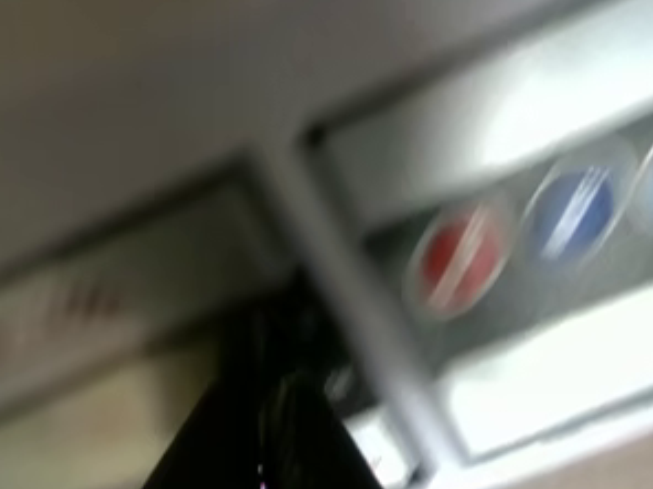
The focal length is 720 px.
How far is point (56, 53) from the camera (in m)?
0.08
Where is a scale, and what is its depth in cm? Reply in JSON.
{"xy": [552, 153], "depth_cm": 8.1}
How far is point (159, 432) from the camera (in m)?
0.10
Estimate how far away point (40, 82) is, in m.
0.08
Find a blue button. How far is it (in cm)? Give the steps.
Location: (576, 199)
Endpoints: (530, 213), (616, 213)
Size in pixels = 616 - 530 = 86 px
True size: about 1.0 cm
Distance from the camera = focal length * true size / size in pixels = 720 * 1.0 / 86 = 8.4 cm
